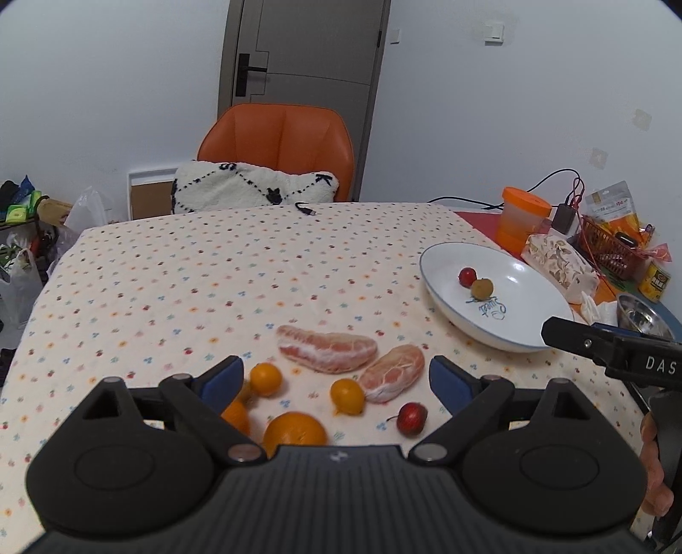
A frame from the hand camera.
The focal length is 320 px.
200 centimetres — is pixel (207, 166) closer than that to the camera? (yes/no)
Yes
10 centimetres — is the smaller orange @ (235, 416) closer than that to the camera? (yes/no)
No
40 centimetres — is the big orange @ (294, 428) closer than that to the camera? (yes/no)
Yes
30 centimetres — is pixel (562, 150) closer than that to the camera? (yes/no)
No
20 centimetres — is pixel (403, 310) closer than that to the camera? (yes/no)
No
